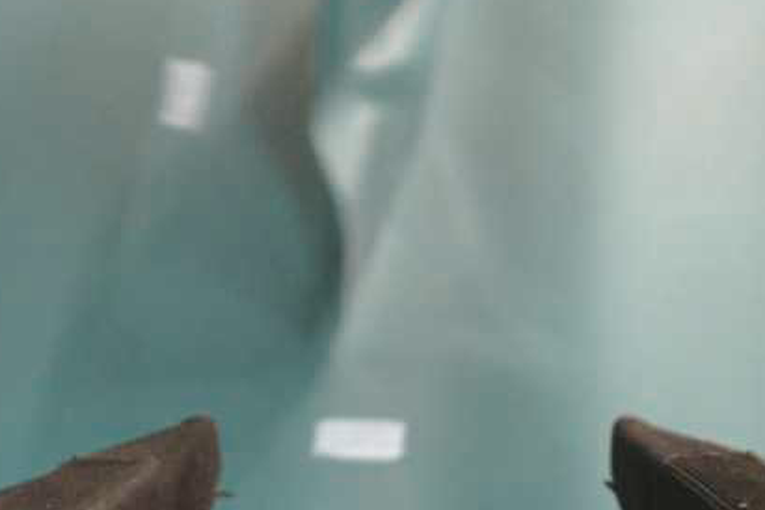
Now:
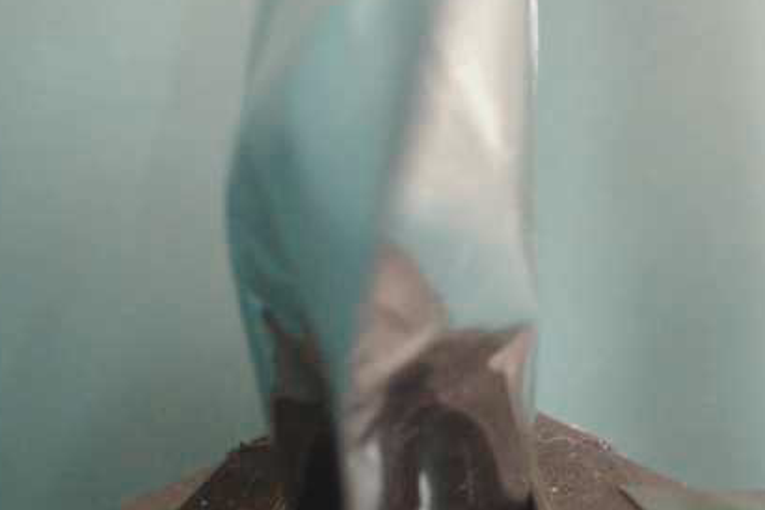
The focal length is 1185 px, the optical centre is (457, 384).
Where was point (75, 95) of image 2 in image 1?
out of view
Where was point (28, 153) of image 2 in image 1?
out of view
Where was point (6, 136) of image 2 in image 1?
out of view
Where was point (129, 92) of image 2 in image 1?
out of view
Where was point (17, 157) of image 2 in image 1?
out of view
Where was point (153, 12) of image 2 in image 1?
out of view
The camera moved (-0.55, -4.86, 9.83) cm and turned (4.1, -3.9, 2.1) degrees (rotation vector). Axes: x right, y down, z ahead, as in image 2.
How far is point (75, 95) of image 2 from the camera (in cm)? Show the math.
In image 1: out of view, so can't triangulate
Depth ≈ 18.4 cm
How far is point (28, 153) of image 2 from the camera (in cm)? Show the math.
In image 1: out of view, so can't triangulate
Depth ≈ 18.0 cm
